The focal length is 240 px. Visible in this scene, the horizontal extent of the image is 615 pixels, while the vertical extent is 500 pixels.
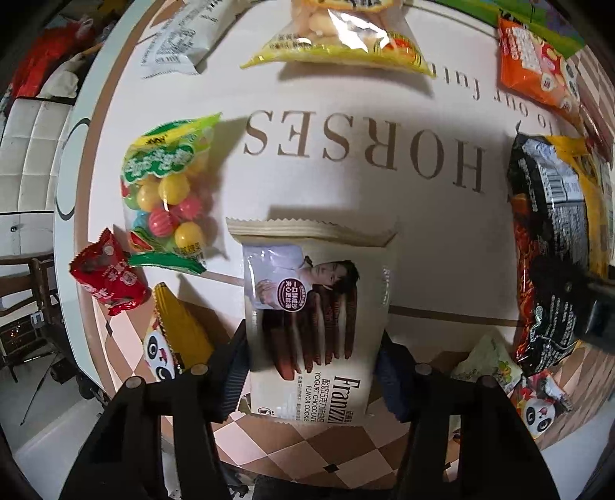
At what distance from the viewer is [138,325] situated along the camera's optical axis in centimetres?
16.4

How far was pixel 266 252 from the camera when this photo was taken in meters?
0.090

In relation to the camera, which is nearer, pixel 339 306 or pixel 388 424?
pixel 339 306

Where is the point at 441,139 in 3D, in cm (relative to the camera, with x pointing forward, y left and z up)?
(10.4, -7.3, 6.7)

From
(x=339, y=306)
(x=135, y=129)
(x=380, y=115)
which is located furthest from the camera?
(x=135, y=129)

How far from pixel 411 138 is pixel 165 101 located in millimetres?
172

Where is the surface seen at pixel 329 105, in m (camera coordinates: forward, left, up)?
(0.110, -0.012, 0.085)

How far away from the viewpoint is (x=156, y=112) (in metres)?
0.126

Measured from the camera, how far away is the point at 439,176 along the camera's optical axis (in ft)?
0.356

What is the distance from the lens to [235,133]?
121 mm

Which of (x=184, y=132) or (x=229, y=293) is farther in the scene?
(x=229, y=293)

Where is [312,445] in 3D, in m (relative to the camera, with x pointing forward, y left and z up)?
(0.159, -0.003, -0.160)

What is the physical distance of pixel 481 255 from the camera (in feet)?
0.368

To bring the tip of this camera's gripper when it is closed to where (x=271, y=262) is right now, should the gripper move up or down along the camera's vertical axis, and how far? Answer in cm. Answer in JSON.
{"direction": "up", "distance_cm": 3.4}

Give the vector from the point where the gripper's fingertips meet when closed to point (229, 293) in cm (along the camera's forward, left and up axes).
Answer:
(1.1, 5.0, 1.4)

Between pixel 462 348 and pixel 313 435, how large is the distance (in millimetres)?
133

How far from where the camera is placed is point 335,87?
10.7cm

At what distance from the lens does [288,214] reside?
12.6 centimetres

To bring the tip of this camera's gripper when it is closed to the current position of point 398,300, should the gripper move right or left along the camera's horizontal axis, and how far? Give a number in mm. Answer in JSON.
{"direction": "right", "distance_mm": 50}

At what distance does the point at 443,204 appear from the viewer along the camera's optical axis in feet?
0.365

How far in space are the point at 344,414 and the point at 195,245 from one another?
12.0 cm

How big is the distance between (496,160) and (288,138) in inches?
4.89

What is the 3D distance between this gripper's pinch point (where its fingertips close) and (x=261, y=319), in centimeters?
4.5

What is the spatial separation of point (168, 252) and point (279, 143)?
90mm

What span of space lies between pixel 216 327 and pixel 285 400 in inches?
3.00

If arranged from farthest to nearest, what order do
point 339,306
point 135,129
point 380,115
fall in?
1. point 135,129
2. point 380,115
3. point 339,306
